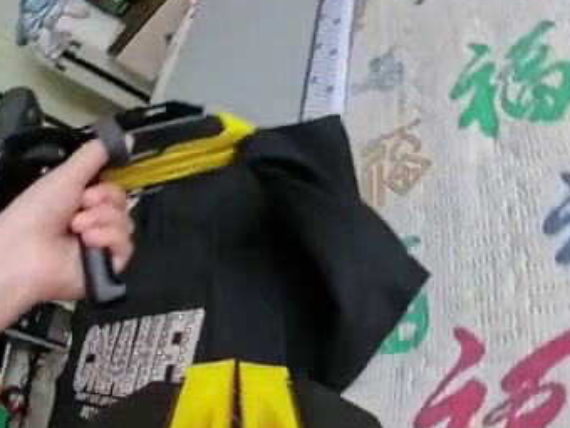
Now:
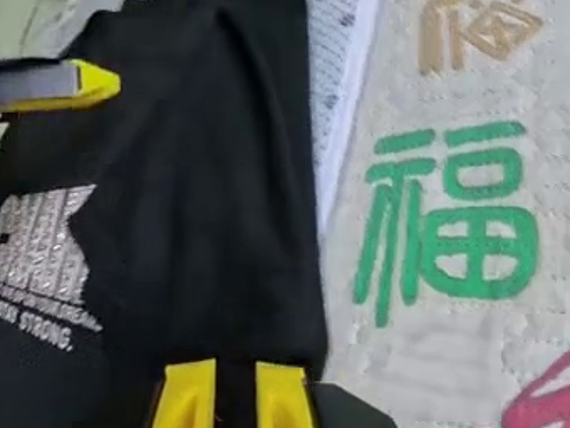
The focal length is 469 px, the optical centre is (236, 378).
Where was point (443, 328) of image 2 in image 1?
[378, 376]
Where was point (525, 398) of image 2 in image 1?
[426, 407]
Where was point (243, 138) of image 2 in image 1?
[255, 273]
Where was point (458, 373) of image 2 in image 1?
[388, 401]
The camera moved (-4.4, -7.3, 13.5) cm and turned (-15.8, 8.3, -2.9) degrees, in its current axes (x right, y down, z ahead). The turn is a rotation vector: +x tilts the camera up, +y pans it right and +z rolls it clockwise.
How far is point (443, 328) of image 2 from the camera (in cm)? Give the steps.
In image 1: (378, 376)
Lens distortion: too large to triangulate
Depth ≈ 22.4 cm
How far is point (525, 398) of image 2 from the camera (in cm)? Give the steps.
In image 1: (426, 407)
Lens distortion: too large to triangulate
Depth ≈ 19.3 cm
